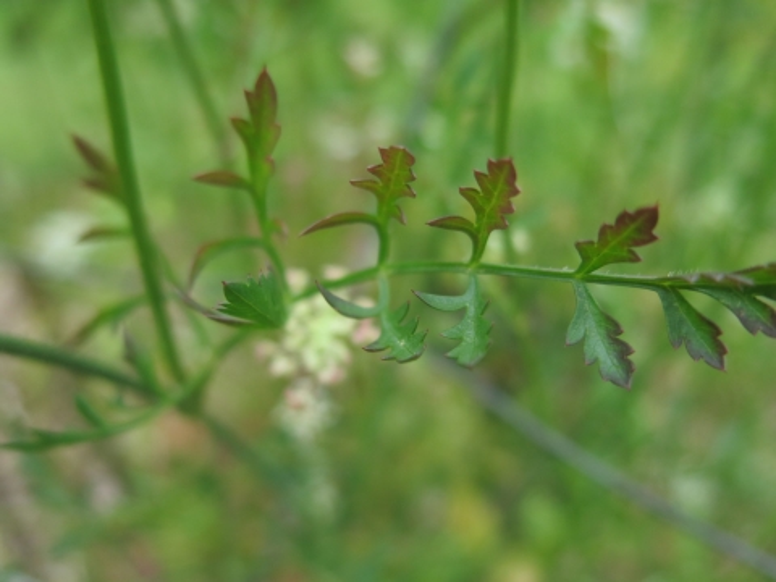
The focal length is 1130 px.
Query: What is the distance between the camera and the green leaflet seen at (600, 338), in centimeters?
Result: 8.1 cm
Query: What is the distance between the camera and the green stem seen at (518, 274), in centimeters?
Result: 8.3 cm
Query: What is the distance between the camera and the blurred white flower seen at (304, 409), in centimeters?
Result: 11.9 cm
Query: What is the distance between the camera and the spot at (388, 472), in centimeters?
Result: 17.7 cm
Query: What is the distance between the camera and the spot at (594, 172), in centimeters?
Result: 17.4 cm
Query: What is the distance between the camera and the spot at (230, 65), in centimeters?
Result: 15.3 cm
